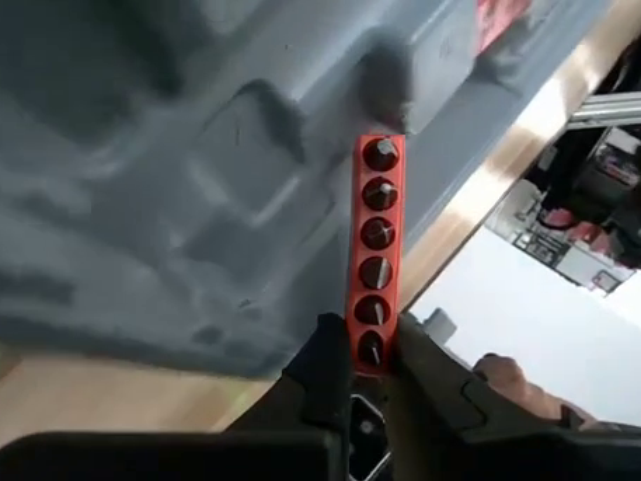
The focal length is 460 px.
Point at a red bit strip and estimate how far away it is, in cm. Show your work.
Location: (375, 253)
Opposite edges: (369, 375), (380, 135)
Size in pixels = √((380 − 369)² + (375 − 135)²) = 240 px
True size ≈ 4.9 cm
Depth = focal length × true size ÷ size in pixels = 460 × 4.9 ÷ 240 = 9.4 cm
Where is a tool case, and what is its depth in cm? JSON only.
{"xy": [77, 183], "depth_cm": 6.3}
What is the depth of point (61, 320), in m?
0.08
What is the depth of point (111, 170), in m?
0.07
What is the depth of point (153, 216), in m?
0.08
